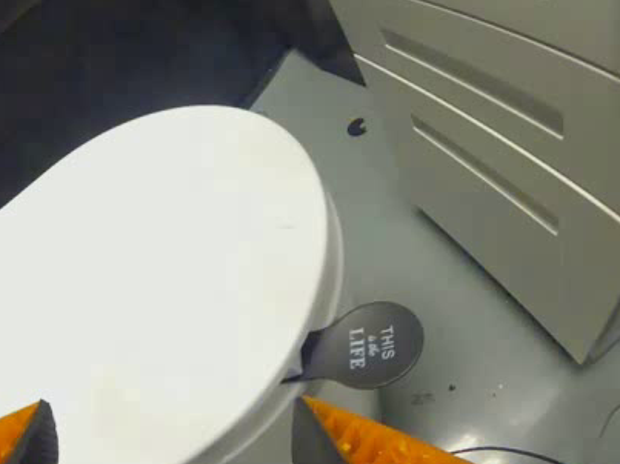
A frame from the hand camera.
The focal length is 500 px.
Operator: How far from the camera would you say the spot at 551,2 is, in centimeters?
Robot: 24.3cm from the camera.
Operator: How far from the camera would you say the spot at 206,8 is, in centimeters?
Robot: 108.8cm from the camera.
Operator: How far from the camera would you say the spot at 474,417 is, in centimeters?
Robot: 69.1cm from the camera.
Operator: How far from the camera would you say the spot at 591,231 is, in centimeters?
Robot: 39.5cm from the camera.
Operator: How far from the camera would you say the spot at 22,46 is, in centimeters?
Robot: 80.7cm from the camera.
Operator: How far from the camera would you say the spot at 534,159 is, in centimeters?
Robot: 41.4cm from the camera.
